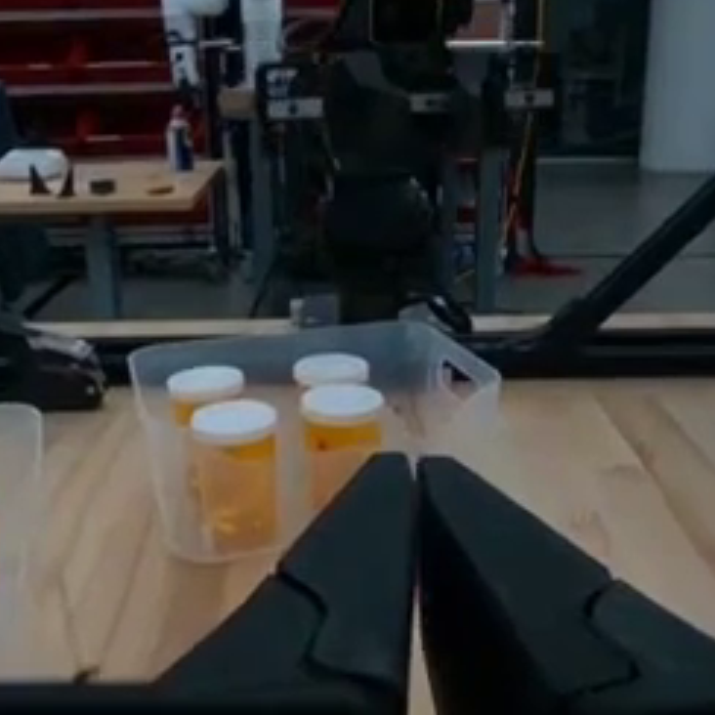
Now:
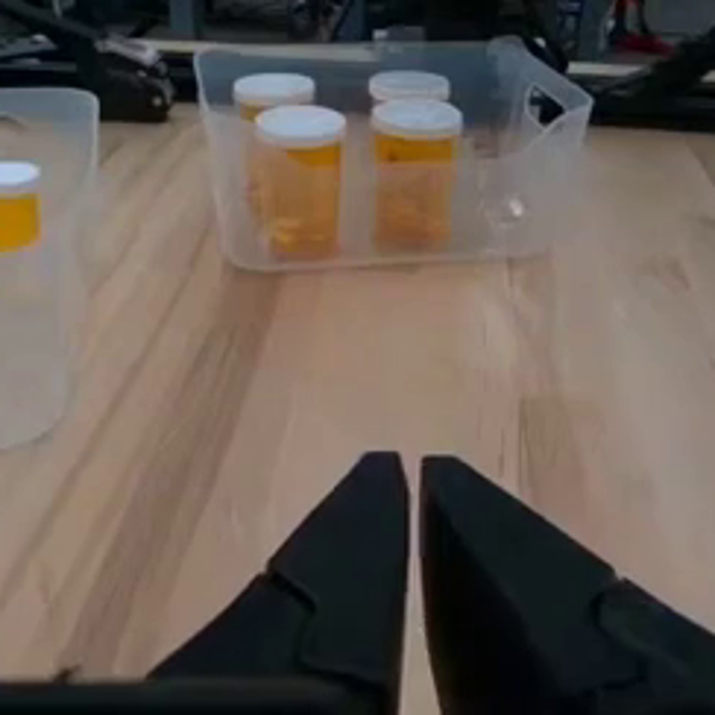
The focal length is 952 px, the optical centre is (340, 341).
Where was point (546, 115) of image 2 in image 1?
[460, 387]
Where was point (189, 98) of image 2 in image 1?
[121, 385]
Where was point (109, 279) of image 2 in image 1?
[56, 586]
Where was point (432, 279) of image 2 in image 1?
hidden
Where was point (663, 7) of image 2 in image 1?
[549, 232]
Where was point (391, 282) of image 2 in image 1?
hidden
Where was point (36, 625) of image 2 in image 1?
out of view
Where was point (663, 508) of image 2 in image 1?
out of view
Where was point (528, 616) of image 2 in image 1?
on the gripper
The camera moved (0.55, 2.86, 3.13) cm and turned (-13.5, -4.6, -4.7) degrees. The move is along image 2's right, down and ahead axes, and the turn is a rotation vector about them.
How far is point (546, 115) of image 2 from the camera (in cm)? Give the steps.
Same point in image 1: (460, 387)
Lens distortion: small
With the camera's turn undone = (460, 387) rotated by (13.5, 4.6, 4.7) degrees = (546, 173)
Parallax in y = 173 − 115 = 58 px
Pixels from centre = 173 − 341 = -168 px
Depth = (focal length × move down − pixels from centre × move ahead) / parallax = (952 × 2.86 − (-168) × 3.13) / 58 = (2722.72 − (-525.84)) / 58 = 3248.56 / 58 = 56.0 cm
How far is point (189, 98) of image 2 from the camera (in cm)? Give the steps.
Same point in image 1: (121, 385)
Lens distortion: small
With the camera's turn undone = (121, 385) rotated by (13.5, 4.6, 4.7) degrees = (203, 144)
Parallax in y = 144 − 98 = 46 px
Pixels from centre = 144 − 341 = -197 px
Depth = (focal length × move down − pixels from centre × move ahead) / parallax = (952 × 2.86 − (-197) × 3.13) / 46 = (2722.72 − (-616.61)) / 46 = 3339.33 / 46 = 72.6 cm
